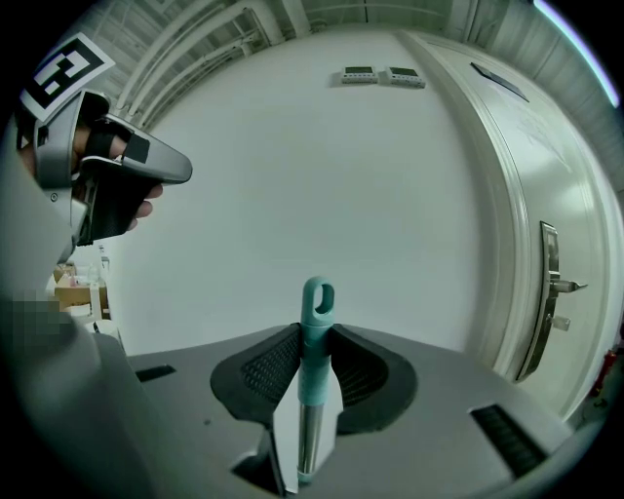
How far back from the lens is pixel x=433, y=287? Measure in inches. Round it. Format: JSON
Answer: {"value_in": 6}
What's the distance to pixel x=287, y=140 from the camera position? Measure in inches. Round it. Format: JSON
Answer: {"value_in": 10}
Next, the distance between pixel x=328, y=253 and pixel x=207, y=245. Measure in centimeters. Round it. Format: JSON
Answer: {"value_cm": 25}
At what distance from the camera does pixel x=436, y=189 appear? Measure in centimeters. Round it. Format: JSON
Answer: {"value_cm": 17}
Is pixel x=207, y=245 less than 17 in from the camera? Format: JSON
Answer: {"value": true}
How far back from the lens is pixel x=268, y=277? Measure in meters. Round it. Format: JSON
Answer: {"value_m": 0.22}
